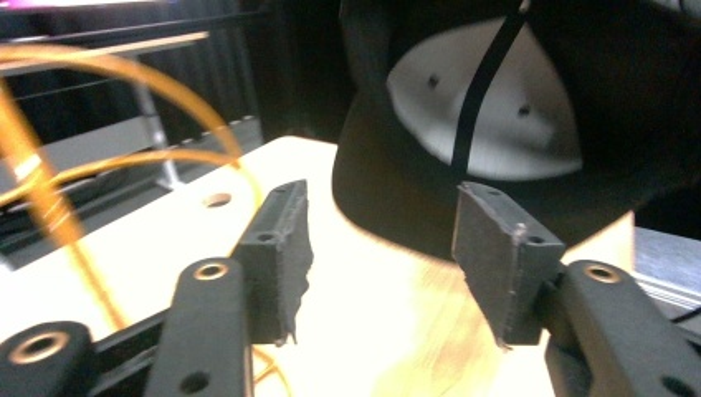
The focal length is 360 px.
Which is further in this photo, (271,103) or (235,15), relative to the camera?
(271,103)

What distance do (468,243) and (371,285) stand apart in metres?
0.284

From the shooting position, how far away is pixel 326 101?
1560 millimetres

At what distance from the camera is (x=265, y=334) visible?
80mm

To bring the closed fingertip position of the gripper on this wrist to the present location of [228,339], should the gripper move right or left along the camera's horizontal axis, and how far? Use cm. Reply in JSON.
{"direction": "left", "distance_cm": 2.8}

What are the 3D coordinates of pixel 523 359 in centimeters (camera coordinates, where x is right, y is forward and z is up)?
(14.0, 28.9, -13.0)

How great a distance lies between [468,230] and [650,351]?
0.051 m

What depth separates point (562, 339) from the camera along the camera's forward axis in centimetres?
6.9

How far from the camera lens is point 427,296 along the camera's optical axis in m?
0.354

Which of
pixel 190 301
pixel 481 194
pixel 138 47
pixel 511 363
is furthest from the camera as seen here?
pixel 138 47

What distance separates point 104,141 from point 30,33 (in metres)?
0.535

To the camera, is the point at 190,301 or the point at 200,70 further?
the point at 200,70

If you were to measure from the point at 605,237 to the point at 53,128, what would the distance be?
86.34 inches

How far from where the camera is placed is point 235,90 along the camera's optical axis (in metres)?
2.627

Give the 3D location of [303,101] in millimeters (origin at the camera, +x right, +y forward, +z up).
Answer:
(-209, 1582, 428)

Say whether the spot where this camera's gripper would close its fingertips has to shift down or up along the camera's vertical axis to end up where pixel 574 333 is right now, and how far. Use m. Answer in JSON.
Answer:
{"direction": "down", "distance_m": 0.017}

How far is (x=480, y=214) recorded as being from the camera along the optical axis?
0.297ft

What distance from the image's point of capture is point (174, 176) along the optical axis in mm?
1847

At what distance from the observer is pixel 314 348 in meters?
0.311

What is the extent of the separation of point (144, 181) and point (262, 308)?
7.366ft

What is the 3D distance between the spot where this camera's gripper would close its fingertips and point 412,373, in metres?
0.220

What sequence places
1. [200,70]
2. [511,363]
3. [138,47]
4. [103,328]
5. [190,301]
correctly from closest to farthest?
[190,301] < [511,363] < [103,328] < [138,47] < [200,70]

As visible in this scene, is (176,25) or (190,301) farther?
(176,25)

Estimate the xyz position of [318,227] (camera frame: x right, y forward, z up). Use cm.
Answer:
(-4.2, 46.6, -3.7)

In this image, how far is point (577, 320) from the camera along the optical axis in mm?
62

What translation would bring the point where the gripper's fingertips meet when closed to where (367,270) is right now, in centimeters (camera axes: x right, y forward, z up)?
(0.9, 27.8, -7.0)
